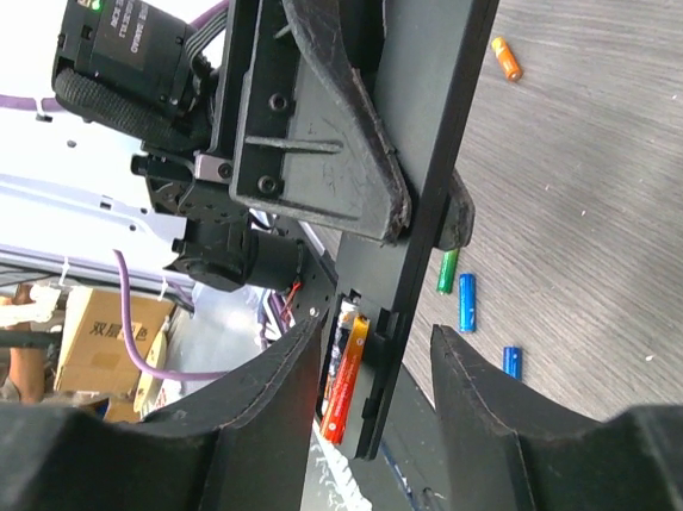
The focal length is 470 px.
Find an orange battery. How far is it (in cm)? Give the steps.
Position in the image: (335, 417)
Edges: (329, 441), (360, 316)
Span in pixels = sqrt((360 - 329)^2 + (441 - 316)^2) = 129 px
Real span: about 4.2 cm
Depth = focal length * real span / span in pixels = 470 * 4.2 / 129 = 15.3 cm
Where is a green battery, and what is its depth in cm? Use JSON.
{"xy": [441, 288], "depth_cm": 35.2}
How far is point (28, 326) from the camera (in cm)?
122.8
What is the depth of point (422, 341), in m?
0.368
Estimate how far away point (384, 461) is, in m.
0.368
